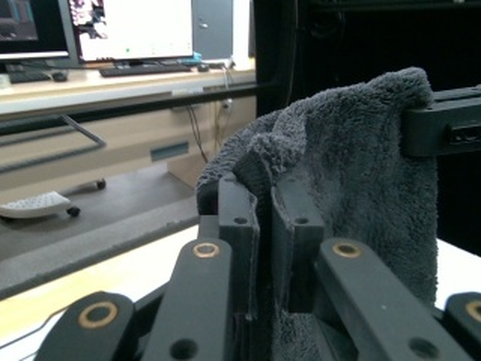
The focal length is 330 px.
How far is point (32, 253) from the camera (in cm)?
151.0
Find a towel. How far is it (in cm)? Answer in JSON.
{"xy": [326, 140], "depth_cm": 14.7}
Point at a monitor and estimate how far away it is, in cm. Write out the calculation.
Location: (127, 30)
Edge pixels: (73, 31), (191, 27)
Size in pixels = √((191 - 73)² + (31 - 27)²) = 118 px
True size ≈ 60.1 cm
Depth = focal length · true size / size in pixels = 330 · 60.1 / 118 = 168.1 cm
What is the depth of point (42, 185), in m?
1.352
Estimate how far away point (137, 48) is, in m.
1.711
